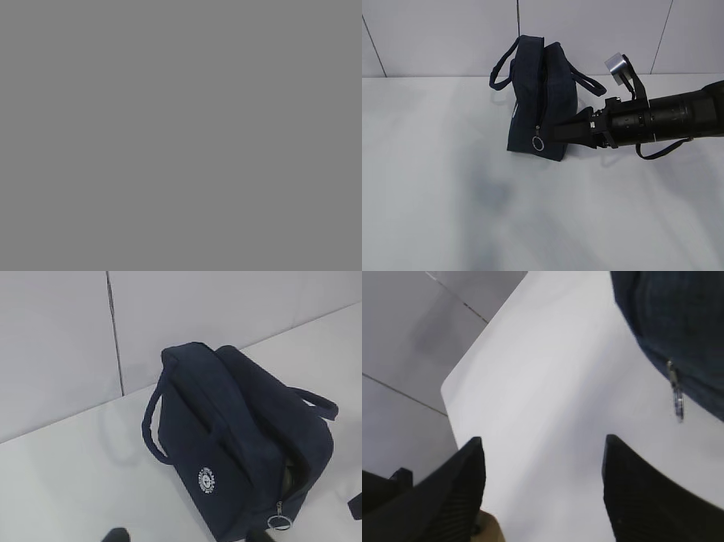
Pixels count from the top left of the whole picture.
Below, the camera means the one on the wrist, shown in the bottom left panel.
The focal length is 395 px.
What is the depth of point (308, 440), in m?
0.41
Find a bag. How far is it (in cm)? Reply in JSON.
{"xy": [244, 456], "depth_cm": 41.0}
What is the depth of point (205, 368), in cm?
44.4
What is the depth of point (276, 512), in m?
0.48
